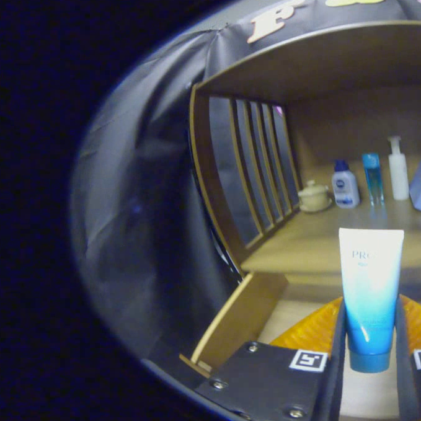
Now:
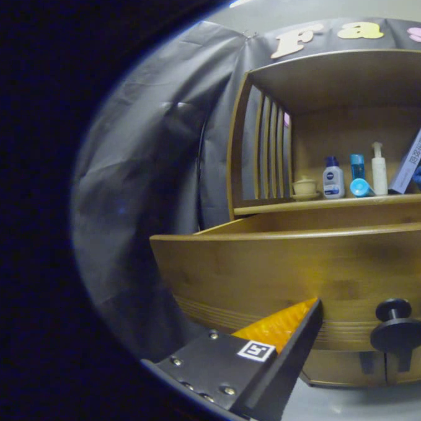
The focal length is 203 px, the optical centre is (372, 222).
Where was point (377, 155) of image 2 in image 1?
[395, 152]
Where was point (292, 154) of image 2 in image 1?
[293, 152]
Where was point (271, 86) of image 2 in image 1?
[241, 88]
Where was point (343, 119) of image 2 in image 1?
[349, 104]
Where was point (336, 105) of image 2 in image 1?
[338, 88]
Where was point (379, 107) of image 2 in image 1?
[394, 85]
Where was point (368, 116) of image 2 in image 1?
[381, 98]
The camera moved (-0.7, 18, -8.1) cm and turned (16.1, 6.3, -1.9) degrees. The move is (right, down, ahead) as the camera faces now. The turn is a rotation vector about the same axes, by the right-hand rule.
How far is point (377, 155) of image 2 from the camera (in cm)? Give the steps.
In image 1: (395, 152)
Lens distortion: too large to triangulate
Depth by eye ≈ 59.3 cm
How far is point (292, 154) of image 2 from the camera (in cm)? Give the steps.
In image 1: (293, 152)
Lens distortion: too large to triangulate
Depth by eye ≈ 62.4 cm
